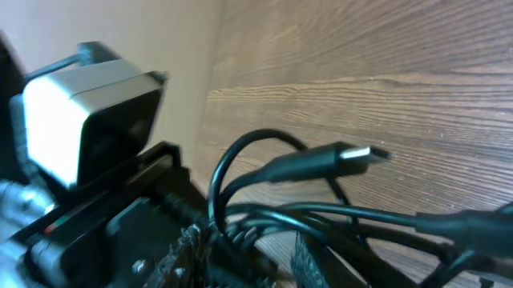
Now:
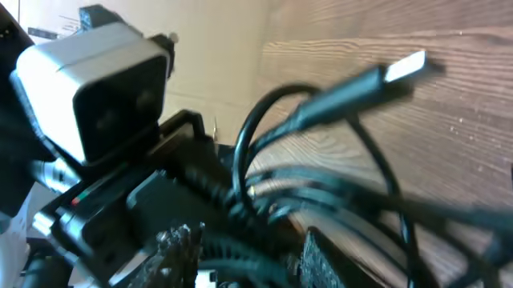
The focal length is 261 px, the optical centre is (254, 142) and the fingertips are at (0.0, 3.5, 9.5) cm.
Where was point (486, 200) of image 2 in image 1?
[410, 202]
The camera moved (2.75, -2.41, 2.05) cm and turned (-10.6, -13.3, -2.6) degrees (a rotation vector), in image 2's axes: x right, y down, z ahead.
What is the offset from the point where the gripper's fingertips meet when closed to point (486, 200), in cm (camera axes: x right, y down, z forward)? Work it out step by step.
Match in image 1: (410, 202)
Lens distortion: small
With the camera's turn undone = (410, 202) rotated by (10.6, 13.3, 2.6) degrees = (498, 169)
Shift in y = 169 - 200 = -31 px
Pixels from centre = 169 - 142 = 27 px
Depth = (focal length * move down - pixels from centre * move ahead) / shift = (261 * (-2.41) - 27 * 2.05) / (-31) = (-629.01 - 55.35) / (-31) = -684.36 / (-31) = 22.1 cm
Right of the camera ~ 20.0 cm
Down from the camera ~ 5.0 cm
Offset = (right, down, depth) - fingertips = (20.0, 5.0, 22.1) - (0.0, 3.5, 9.5) = (20.0, 1.5, 12.6) cm
Between the fingers? no
